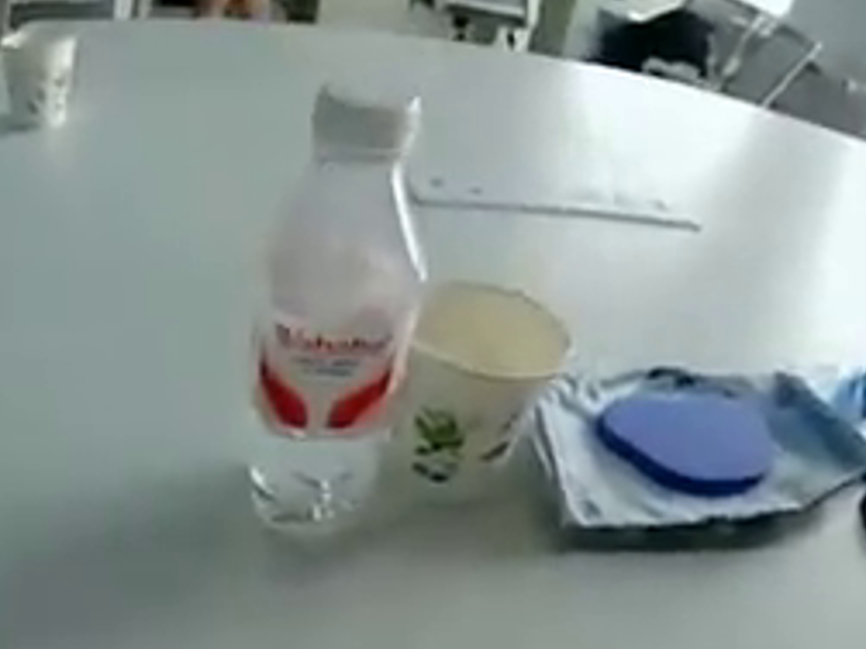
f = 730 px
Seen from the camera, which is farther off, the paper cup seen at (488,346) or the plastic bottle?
paper cup
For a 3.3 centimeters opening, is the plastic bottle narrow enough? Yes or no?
no
